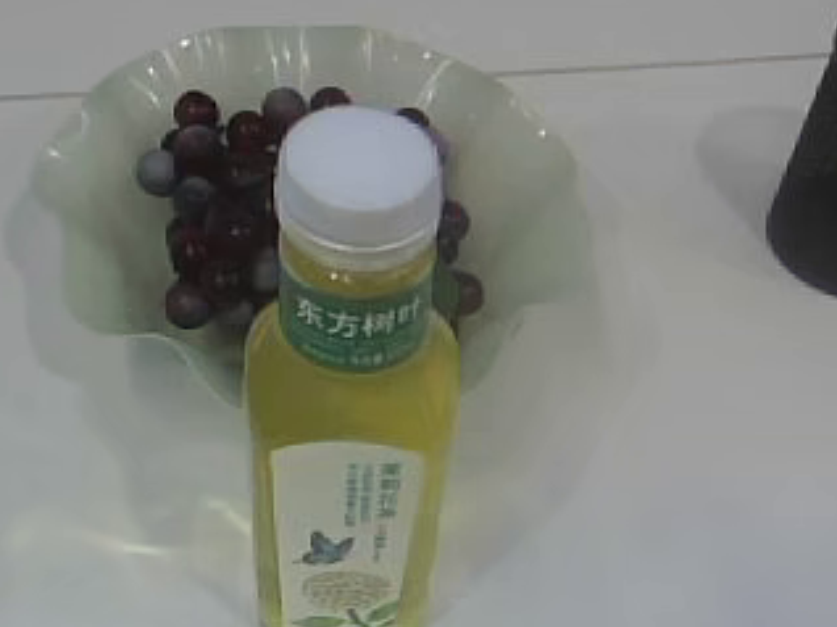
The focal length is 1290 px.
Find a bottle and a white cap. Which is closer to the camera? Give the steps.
Bottle: at (354, 393), depth: about 35.1 cm
White cap: at (359, 185), depth: about 30.8 cm
Comparison: 30.8 < 35.1
Closer: white cap
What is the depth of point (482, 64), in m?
0.673
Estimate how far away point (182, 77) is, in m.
0.560
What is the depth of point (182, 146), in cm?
51.8
